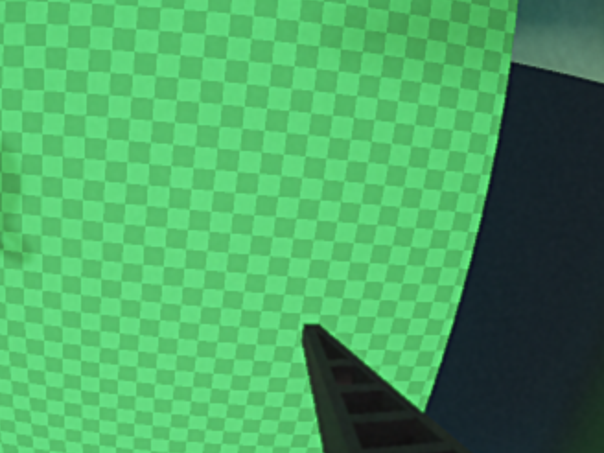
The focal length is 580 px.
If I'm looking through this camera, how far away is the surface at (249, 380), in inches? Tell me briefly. It's 18.3 inches away.
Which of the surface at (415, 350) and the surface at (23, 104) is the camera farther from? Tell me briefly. The surface at (415, 350), it's more distant.
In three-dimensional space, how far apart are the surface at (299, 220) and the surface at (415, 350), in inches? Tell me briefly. I'd say 6.2 inches.
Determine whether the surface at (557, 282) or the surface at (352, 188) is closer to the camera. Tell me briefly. The surface at (352, 188), it seems.
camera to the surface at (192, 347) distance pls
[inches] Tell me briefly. Looks like 17.5 inches.
